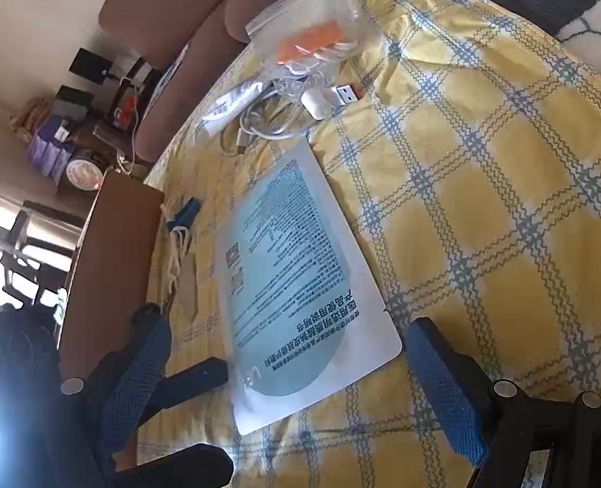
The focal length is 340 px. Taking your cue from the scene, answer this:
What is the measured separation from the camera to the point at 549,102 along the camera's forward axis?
9.8 centimetres

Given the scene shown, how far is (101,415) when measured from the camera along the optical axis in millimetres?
61

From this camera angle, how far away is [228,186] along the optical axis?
0.293m

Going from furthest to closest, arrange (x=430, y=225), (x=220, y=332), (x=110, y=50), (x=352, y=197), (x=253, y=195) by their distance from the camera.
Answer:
(x=110, y=50) → (x=253, y=195) → (x=220, y=332) → (x=352, y=197) → (x=430, y=225)

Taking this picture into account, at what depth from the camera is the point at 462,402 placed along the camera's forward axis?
71 millimetres

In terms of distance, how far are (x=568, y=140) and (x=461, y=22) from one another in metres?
0.099

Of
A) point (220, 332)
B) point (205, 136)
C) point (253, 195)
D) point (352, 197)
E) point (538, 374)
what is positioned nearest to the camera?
point (538, 374)

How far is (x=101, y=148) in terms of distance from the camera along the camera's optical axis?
1638mm

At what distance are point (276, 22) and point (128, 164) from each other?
1270 millimetres

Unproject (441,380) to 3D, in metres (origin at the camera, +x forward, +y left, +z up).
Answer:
(0.085, -0.040, -0.039)

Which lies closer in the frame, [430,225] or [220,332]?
[430,225]

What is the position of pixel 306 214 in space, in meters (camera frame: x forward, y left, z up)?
(0.193, -0.003, 0.017)

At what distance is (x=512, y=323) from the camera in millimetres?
92

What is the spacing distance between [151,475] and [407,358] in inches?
3.98

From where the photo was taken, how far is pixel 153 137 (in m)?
1.087

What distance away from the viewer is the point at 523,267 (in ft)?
0.313

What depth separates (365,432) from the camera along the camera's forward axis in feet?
0.387

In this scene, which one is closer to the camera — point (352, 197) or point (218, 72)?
point (352, 197)

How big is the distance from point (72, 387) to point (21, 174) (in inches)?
87.52

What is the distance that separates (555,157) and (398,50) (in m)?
0.125

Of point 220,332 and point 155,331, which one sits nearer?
point 155,331

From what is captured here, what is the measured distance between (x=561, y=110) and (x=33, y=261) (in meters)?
1.574

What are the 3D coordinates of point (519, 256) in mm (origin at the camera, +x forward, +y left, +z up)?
(97, -74, -5)
